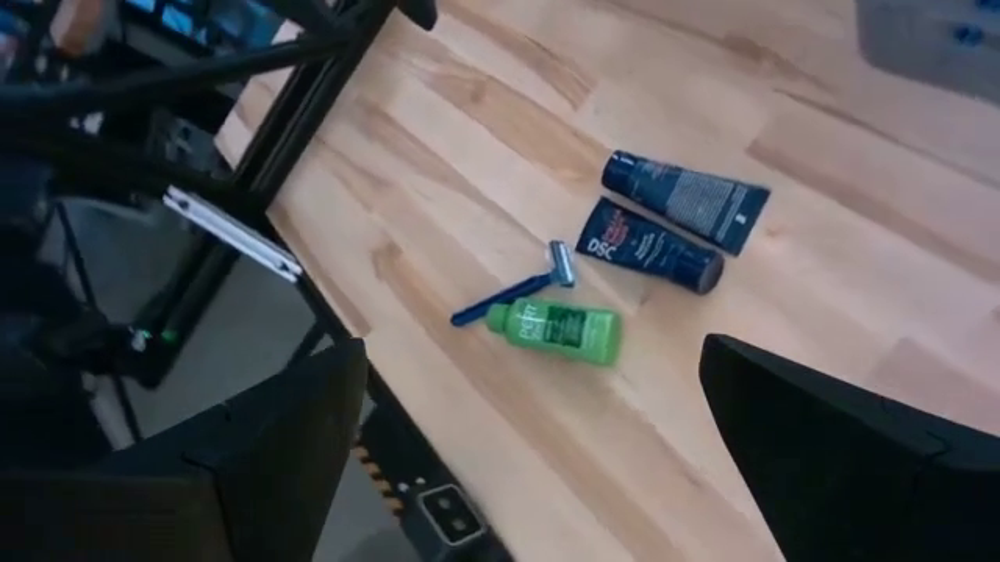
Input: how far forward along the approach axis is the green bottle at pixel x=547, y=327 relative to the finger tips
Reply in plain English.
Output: The fingertips would draw even with the green bottle at pixel x=547, y=327 after a forward move of 8.8 in.
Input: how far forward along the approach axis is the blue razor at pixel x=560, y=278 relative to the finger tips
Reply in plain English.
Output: The fingertips would draw even with the blue razor at pixel x=560, y=278 after a forward move of 9.8 in.
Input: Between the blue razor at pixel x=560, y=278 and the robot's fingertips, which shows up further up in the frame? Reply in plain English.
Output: In the frame, the blue razor at pixel x=560, y=278 appears further up.
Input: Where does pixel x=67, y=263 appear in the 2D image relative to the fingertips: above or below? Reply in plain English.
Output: Pixel x=67, y=263 appears above the fingertips in the 2D image.
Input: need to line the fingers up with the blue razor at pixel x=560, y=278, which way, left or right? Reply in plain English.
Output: Aligning the TCP with the blue razor at pixel x=560, y=278 requires a shift to the right.
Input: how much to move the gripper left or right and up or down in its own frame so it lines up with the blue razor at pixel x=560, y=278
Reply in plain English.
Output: To center the blue razor at pixel x=560, y=278 on the tool axis, the gripper moves 1.3 in to the right and 2.9 in down.
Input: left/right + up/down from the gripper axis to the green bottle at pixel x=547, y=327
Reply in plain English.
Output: The alignment correction needed for the green bottle at pixel x=547, y=327 in the gripper's frame is 0.9 in to the right and 3.9 in down.
